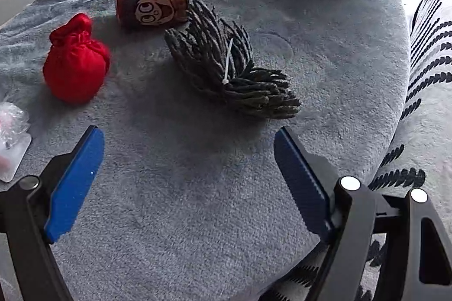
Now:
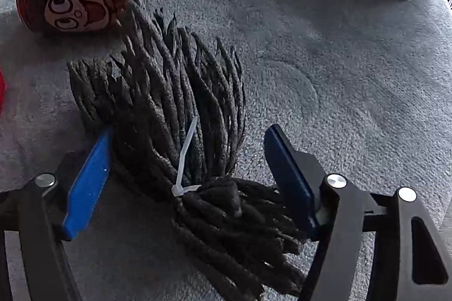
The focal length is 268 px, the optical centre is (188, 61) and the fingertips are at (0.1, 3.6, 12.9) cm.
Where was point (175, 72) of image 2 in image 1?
[219, 28]
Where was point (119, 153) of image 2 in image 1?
[194, 66]
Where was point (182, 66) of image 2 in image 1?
[221, 27]
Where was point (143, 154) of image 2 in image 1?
[208, 63]
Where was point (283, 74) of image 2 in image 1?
[271, 39]
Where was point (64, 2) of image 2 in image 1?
[148, 6]
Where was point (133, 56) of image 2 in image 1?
[199, 23]
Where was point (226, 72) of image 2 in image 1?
[240, 32]
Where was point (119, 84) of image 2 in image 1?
[190, 40]
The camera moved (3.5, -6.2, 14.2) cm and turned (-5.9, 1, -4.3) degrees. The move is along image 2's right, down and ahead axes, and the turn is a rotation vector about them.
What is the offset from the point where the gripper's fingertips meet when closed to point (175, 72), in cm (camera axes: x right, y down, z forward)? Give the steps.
Same point in image 1: (219, 28)
Lens distortion: small
With the camera's turn undone = (219, 28) rotated by (5.9, -1, 4.3) degrees = (218, 2)
Disparity in y = 2 - 72 = -70 px
Pixels from centre = 2 - 61 = -59 px
Depth = (focal length * move down - pixels from centre * move ahead) / disparity = (268 * (-6.2) - (-59) * 14.2) / (-70) = (-1661.6 - (-837.8)) / (-70) = -823.8 / (-70) = 11.8 cm
Right of the camera = (x - centre x) * depth / focal length = (175 - 188) * 11.8 / 268 = -0.6 cm
Down from the camera = (y - centre y) * depth / focal length = (72 - 61) * 11.8 / 268 = 0.5 cm
From the fingertips = (right, down, depth) - fingertips = (-0.6, 0.5, 11.8) - (0.1, 3.6, 12.9) = (-0.7, -3.1, -1.1) cm
If I closed now, would that point be between the fingertips? no
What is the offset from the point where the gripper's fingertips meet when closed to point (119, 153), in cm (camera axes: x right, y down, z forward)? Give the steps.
Same point in image 1: (194, 66)
Lens distortion: small
With the camera's turn undone = (194, 66) rotated by (5.9, -1, 4.3) degrees = (190, 39)
Disparity in y = 39 - 153 = -114 px
Pixels from centre = 39 - 61 = -22 px
Depth = (focal length * move down - pixels from centre * move ahead) / disparity = (268 * (-6.2) - (-22) * 14.2) / (-114) = (-1661.6 - (-312.4)) / (-114) = -1349.2 / (-114) = 11.8 cm
Right of the camera: about -3.3 cm
Down from the camera: about 4.4 cm
From the fingertips = (right, down, depth) - fingertips = (-3.3, 4.4, 11.8) - (0.1, 3.6, 12.9) = (-3.4, 0.8, -1.1) cm
If I closed now, would that point be between the fingertips? maybe
